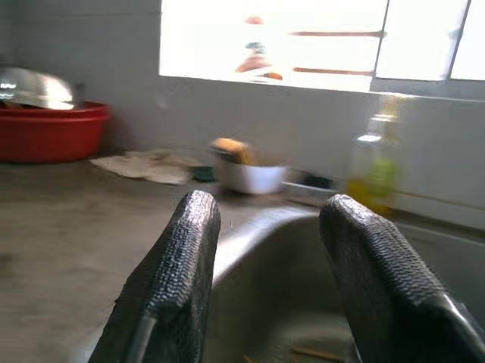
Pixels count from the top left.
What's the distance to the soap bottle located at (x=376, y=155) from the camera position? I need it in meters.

0.465 meters

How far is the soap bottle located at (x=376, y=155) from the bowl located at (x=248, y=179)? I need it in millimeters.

203 millimeters

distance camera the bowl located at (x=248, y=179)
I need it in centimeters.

51.6 centimeters

